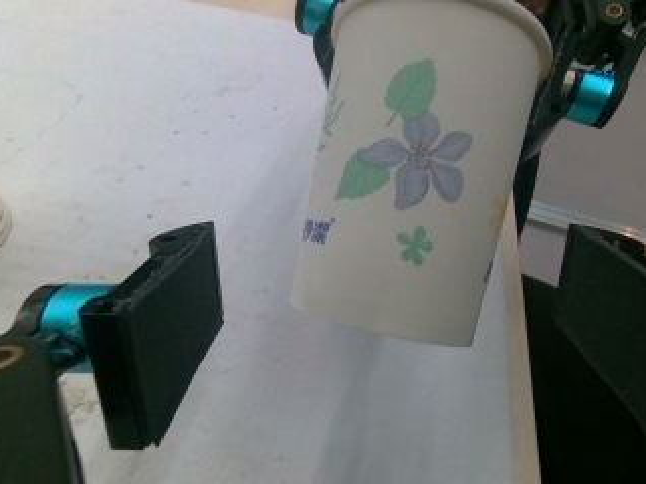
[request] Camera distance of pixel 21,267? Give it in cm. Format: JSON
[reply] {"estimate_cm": 22.1}
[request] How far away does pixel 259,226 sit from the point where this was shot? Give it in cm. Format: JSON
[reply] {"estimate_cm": 25.0}
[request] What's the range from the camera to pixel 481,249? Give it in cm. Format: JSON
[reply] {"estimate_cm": 10.6}
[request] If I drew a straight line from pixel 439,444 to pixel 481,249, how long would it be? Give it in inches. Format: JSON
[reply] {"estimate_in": 4.2}
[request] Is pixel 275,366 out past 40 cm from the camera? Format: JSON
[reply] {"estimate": false}
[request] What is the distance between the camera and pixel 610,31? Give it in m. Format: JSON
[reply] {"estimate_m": 0.125}
